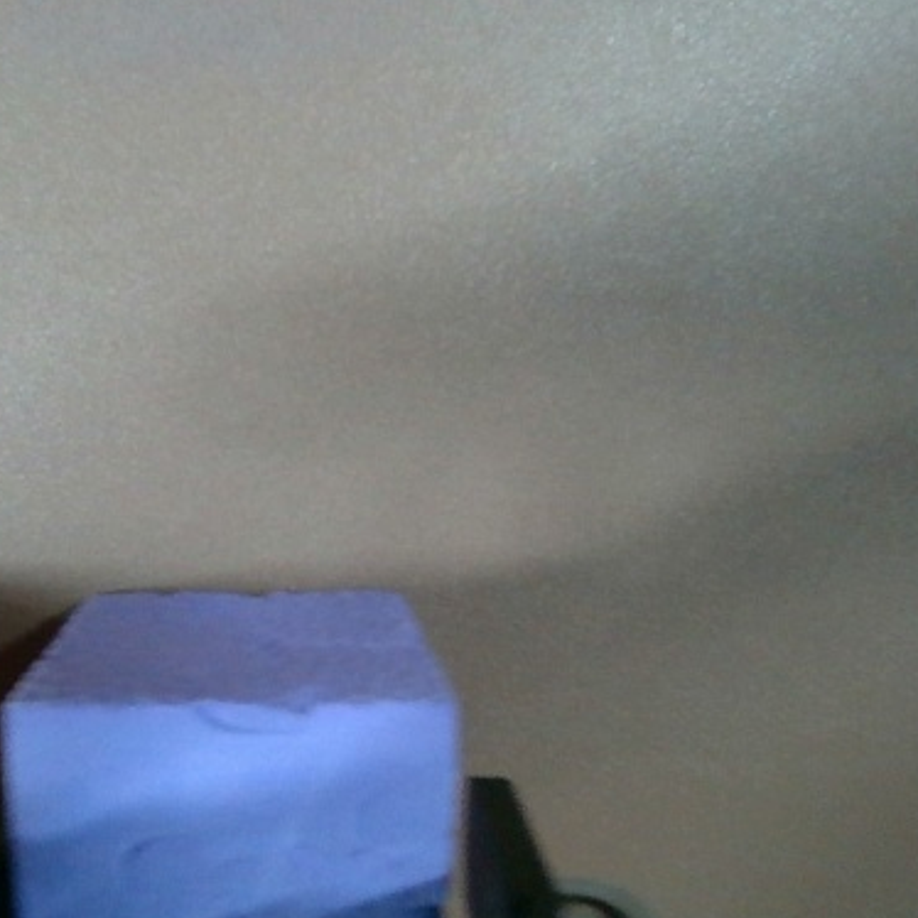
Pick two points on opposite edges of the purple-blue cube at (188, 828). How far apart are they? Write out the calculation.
Actual size ≈ 5.6 cm
Edge pixels: (11, 828), (452, 828)
Apparent size = 452 - 11 = 441 px
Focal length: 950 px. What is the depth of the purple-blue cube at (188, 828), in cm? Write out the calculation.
Distance from the camera = focal length · actual size / apparent size = 950 · 5.6 / 441 = 12.1 cm
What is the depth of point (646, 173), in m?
0.171
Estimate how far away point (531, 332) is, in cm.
17.4
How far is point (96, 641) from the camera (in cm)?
14.4
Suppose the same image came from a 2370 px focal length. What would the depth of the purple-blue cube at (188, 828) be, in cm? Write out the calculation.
Distance from the camera = focal length · actual size / apparent size = 2370 · 5.6 / 441 = 30.1 cm
